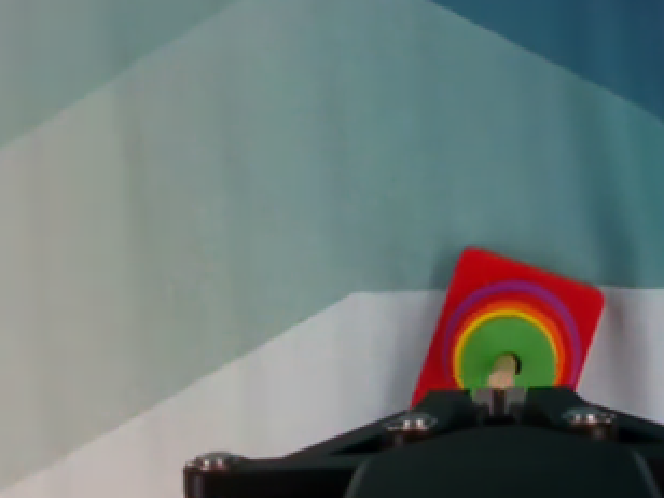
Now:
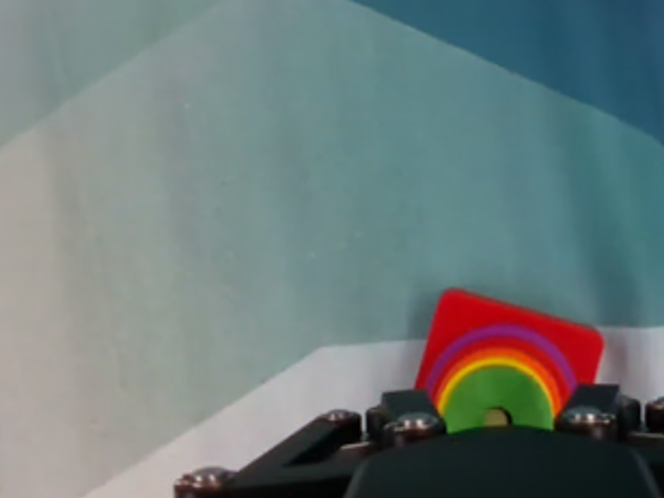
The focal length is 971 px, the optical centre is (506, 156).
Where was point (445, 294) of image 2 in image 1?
[464, 251]
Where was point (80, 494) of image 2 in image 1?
[135, 412]
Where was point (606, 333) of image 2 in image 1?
[607, 291]
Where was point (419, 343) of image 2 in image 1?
[440, 294]
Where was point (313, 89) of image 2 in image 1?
[354, 61]
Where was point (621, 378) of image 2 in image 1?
[618, 334]
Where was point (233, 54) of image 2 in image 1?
[283, 27]
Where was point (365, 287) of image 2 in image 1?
[393, 241]
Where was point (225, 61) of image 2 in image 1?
[275, 32]
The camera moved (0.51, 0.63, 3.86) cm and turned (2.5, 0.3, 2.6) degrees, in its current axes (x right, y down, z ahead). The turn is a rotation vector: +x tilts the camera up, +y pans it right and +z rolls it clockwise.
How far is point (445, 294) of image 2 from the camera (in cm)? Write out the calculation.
Same point in image 1: (464, 251)
Lens distortion: small
Corrected for the turn = (464, 251) rotated by (-2.5, -0.3, -2.6) degrees = (464, 296)
Disparity in x = 464 − 445 = 19 px
Pixels from centre = 464 − 506 = -42 px
Depth = (focal length × move right − pixels from centre × move ahead) / disparity = (971 × 0.51 − (-42) × 3.86) / 19 = (495.21 − (-162.12)) / 19 = 657.33 / 19 = 34.6 cm
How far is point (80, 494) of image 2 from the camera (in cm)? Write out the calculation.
Same point in image 1: (135, 412)
Lens distortion: small
Corrected for the turn = (135, 412) rotated by (-2.5, -0.3, -2.6) degrees = (137, 475)
Disparity in x = 137 − 80 = 57 px
Pixels from centre = 137 − 506 = -369 px
Depth = (focal length × move right − pixels from centre × move ahead) / disparity = (971 × 0.51 − (-369) × 3.86) / 57 = (495.21 − (-1424.34)) / 57 = 1919.55 / 57 = 33.7 cm
